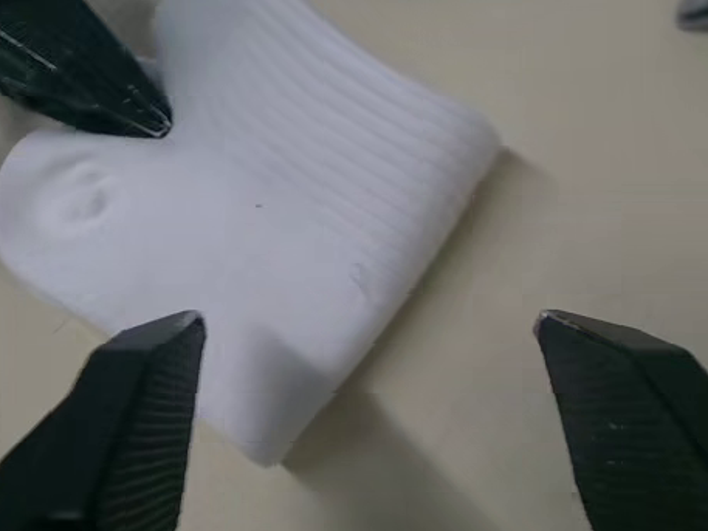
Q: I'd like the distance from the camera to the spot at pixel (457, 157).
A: 4.7 inches
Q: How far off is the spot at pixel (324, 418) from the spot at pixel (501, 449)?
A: 1.4 inches
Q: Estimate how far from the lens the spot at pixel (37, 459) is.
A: 2.4 inches
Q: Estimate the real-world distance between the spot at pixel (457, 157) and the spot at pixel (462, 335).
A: 1.4 inches
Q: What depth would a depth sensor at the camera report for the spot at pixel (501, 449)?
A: 4.3 inches
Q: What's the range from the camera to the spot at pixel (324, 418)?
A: 4.8 inches
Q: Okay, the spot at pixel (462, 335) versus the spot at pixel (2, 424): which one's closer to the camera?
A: the spot at pixel (462, 335)
